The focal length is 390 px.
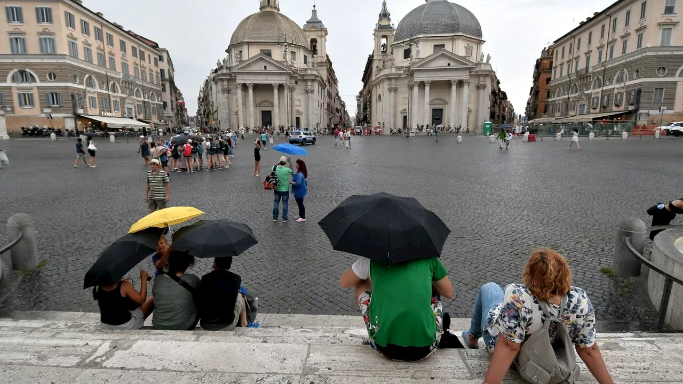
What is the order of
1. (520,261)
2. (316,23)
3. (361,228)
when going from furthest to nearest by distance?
(316,23)
(520,261)
(361,228)

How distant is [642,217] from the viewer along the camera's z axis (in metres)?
7.66

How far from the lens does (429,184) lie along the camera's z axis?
39.1 ft

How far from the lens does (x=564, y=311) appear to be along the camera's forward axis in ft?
7.36

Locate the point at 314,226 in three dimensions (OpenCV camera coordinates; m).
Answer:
(-0.51, 0.66, 7.41)

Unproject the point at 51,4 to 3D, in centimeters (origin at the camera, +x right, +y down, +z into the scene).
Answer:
(-2992, -1935, 4053)

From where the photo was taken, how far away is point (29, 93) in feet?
140

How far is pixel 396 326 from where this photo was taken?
7.84ft

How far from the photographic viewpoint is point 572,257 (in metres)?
5.68

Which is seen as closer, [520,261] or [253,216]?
[520,261]

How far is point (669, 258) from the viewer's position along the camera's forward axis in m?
4.02

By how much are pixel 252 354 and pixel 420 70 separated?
5677cm

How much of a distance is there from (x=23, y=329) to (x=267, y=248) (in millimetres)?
3298

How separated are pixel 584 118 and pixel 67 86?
199 ft

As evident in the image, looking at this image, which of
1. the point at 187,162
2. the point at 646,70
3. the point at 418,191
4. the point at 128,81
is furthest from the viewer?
the point at 128,81

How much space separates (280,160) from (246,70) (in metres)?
53.7

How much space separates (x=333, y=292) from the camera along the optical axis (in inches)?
185

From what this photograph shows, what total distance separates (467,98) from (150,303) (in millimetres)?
56898

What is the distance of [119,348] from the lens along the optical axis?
2.58 meters

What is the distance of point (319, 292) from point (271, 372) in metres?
2.37

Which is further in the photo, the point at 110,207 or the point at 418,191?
the point at 418,191

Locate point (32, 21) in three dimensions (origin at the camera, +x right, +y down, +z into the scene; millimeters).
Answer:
(-32269, -17847, 41000)

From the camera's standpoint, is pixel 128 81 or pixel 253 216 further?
pixel 128 81
